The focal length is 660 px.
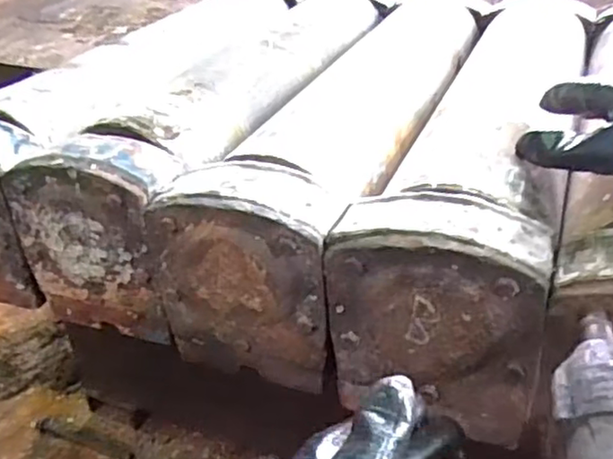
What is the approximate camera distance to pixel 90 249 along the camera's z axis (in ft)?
1.969

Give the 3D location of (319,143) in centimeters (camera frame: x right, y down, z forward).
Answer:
(1.2, -8.4, 65.0)

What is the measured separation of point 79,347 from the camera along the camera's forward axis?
1.070 meters

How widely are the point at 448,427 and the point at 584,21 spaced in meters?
0.763

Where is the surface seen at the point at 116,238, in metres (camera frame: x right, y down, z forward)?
(-0.168, 0.008, 0.582)

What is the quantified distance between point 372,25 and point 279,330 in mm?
614

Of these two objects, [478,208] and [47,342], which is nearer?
[478,208]

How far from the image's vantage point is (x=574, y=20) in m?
0.958

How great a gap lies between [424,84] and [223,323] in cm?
41.0

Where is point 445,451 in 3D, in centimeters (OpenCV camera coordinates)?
(8.7, 14.0, 41.9)

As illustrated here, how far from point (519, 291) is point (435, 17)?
68.6 centimetres

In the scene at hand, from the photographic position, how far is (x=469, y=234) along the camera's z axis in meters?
0.463

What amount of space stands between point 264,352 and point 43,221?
23.7cm

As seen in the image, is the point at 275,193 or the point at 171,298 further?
the point at 171,298

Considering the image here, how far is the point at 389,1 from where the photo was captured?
3.577 ft

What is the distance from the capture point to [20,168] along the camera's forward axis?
601mm

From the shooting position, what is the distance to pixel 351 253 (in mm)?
486

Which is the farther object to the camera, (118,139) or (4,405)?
(4,405)

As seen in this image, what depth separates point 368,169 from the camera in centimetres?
62.6

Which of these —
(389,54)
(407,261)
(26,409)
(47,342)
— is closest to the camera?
(407,261)

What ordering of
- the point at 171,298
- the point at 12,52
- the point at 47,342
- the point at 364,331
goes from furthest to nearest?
the point at 12,52 → the point at 47,342 → the point at 171,298 → the point at 364,331

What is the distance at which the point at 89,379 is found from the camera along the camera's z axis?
3.523 feet

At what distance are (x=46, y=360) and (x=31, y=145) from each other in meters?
0.653
